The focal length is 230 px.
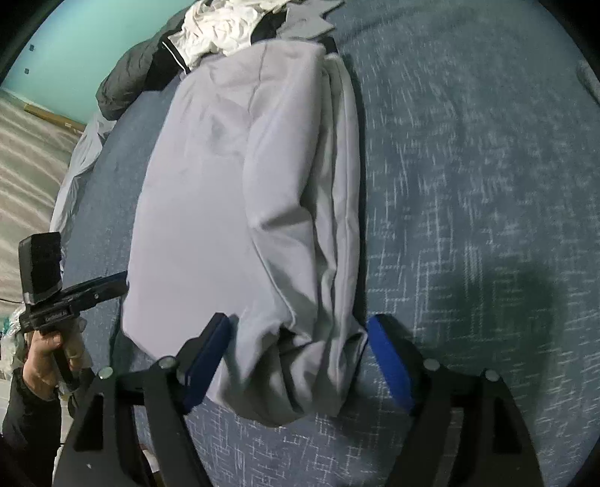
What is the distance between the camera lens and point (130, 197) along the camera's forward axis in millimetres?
321

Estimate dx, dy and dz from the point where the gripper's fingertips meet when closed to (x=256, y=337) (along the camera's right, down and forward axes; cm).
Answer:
(-2.0, 0.0, -3.5)

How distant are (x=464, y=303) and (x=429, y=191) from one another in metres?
0.061

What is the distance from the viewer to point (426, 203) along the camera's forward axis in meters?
0.106

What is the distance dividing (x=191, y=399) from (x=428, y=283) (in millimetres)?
111

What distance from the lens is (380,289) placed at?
0.107 metres

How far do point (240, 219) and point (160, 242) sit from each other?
90mm

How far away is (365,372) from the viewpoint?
0.329 ft

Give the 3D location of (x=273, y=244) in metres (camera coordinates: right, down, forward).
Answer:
(-0.013, -0.004, 0.115)

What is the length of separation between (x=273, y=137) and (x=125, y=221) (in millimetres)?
342

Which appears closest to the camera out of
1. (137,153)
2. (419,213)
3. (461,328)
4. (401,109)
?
(461,328)

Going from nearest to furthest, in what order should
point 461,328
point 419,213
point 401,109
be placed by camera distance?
point 461,328 < point 419,213 < point 401,109

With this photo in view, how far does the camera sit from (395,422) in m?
0.083

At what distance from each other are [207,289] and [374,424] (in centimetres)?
12.6

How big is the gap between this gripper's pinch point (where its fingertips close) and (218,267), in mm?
58

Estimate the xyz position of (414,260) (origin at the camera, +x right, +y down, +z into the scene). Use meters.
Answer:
(0.056, 0.004, 0.101)

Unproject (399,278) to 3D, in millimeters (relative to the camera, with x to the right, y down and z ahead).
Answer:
(49, 12, 103)

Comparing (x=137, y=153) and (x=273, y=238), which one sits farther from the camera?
(x=137, y=153)

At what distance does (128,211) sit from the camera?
0.312m

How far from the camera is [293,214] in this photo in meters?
0.116

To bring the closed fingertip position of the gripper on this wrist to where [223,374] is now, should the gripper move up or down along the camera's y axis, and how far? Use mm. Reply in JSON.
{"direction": "down", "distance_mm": 23}

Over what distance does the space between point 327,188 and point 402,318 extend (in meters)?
0.079

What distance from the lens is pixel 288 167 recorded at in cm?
11.9

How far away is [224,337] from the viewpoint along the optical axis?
10.1 cm

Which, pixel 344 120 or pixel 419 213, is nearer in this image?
pixel 419 213

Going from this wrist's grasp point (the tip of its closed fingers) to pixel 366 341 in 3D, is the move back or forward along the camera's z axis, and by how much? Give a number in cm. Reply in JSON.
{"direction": "back", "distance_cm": 2.3}
